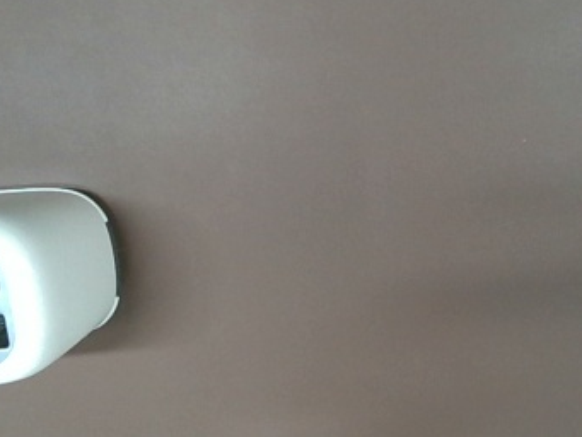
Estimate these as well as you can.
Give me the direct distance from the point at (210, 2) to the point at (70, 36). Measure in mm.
127 mm
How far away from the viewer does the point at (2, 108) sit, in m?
0.605 m
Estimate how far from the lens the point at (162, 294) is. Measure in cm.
61.9 cm
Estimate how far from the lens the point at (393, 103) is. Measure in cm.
58.1 cm
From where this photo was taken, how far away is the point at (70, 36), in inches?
23.3 in
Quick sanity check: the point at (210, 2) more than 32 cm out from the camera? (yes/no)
yes
